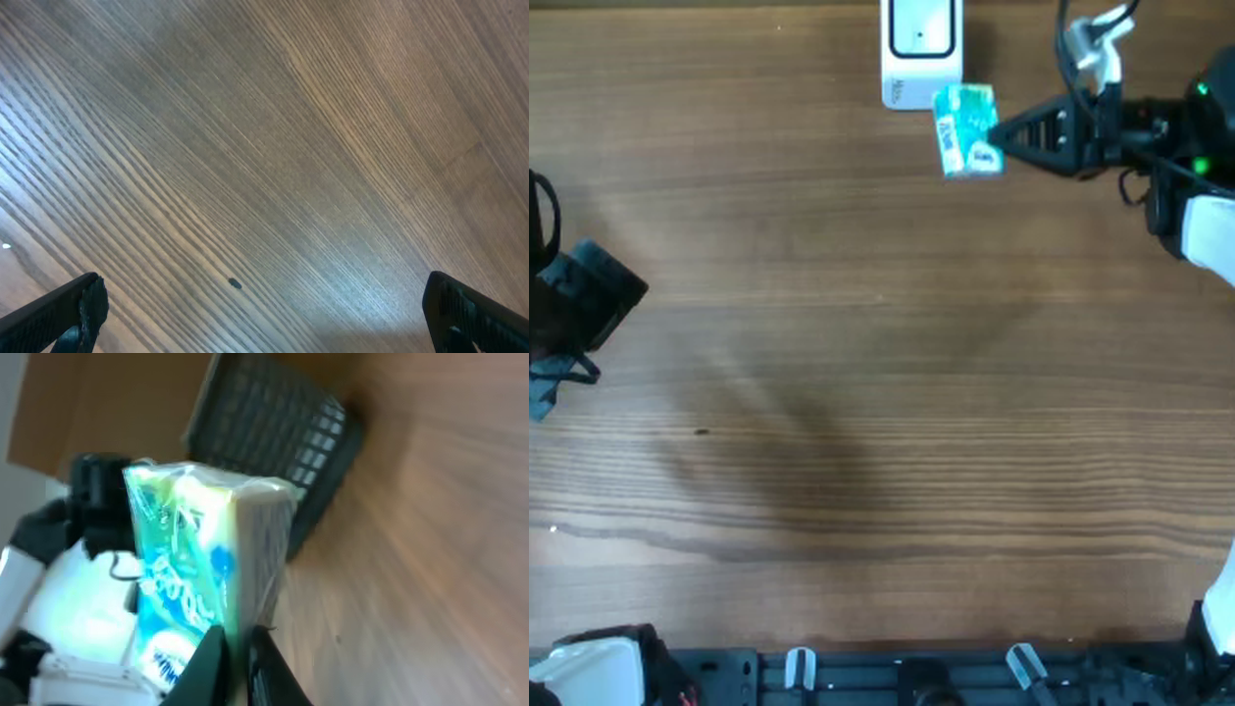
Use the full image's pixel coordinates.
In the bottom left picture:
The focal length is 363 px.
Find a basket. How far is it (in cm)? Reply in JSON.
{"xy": [274, 410], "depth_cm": 58.4}
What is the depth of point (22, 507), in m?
2.52
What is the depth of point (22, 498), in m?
2.50
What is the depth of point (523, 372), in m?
0.33
